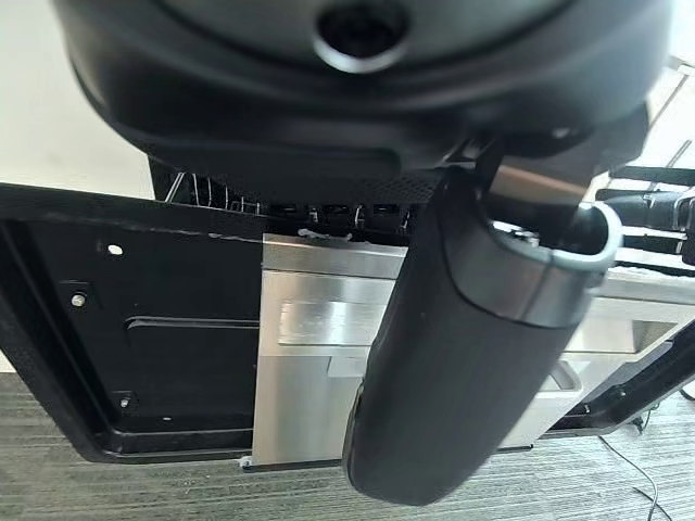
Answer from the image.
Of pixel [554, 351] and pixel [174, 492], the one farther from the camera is pixel [174, 492].
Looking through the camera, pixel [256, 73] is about 44 mm away.
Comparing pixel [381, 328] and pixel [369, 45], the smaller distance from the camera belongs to pixel [369, 45].
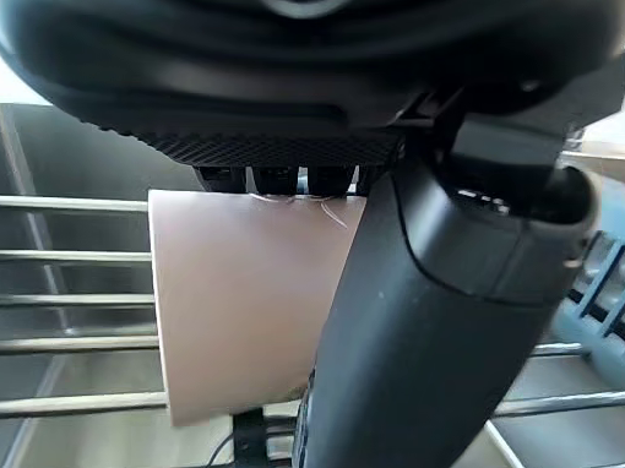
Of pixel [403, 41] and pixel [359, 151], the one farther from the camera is pixel [359, 151].
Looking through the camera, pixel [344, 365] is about 76 mm away.
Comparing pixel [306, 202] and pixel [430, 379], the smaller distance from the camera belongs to pixel [430, 379].
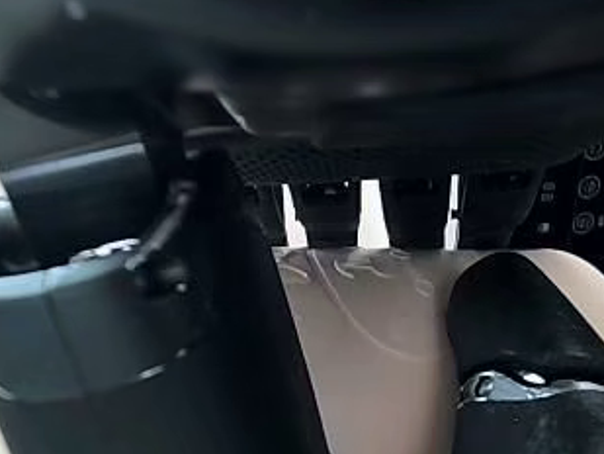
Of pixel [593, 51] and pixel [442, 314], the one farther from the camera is pixel [442, 314].
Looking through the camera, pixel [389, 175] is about 89 mm away.
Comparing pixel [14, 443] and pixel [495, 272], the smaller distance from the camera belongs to pixel [14, 443].
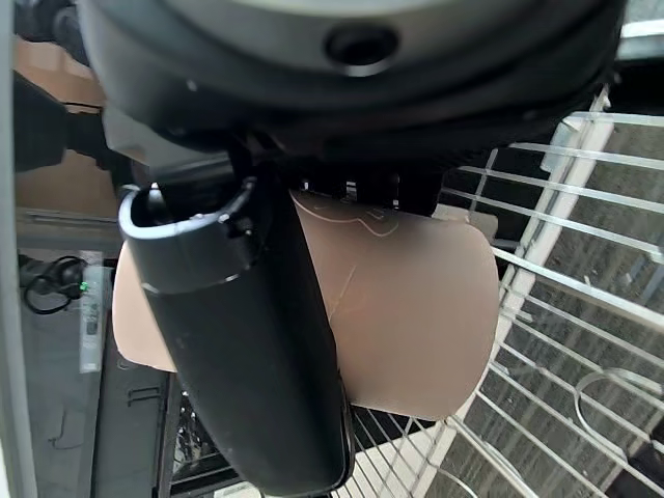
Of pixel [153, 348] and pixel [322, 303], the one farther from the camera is pixel [153, 348].
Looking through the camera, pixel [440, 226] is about 99 mm away.
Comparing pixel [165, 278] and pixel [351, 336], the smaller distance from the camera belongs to pixel [165, 278].
